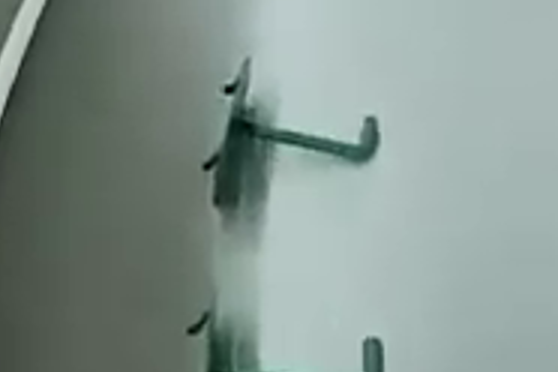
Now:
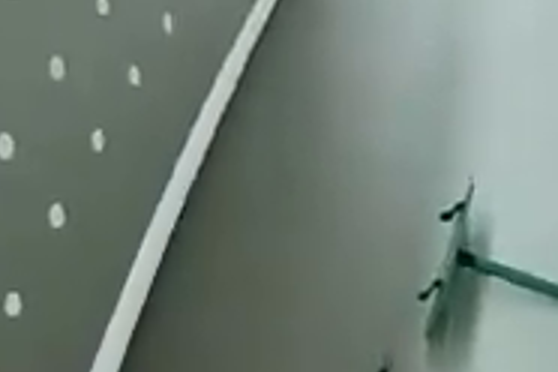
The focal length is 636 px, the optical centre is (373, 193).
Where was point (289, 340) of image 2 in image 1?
[96, 232]
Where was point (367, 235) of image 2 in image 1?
[163, 124]
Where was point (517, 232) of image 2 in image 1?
[303, 104]
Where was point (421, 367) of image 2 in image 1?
[215, 234]
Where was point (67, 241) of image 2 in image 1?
out of view
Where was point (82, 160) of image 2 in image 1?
out of view
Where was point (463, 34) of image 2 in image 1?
out of view
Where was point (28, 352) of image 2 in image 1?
out of view
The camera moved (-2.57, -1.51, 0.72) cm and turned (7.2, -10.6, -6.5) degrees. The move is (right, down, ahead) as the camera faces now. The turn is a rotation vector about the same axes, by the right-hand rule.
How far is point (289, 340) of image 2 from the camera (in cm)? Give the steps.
Match in image 1: (96, 232)
Lens distortion: too large to triangulate
Depth by eye ≈ 17.3 cm
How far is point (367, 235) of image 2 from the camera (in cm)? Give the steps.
Match in image 1: (163, 124)
Lens distortion: too large to triangulate
Depth by eye ≈ 19.3 cm
